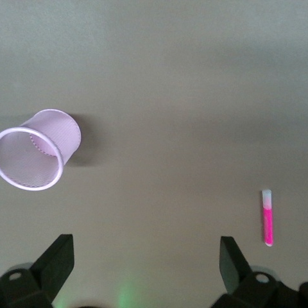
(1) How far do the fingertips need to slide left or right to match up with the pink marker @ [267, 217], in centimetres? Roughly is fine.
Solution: 21 centimetres to the right.
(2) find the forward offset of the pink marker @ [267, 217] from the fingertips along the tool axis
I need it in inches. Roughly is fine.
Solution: 12 inches.
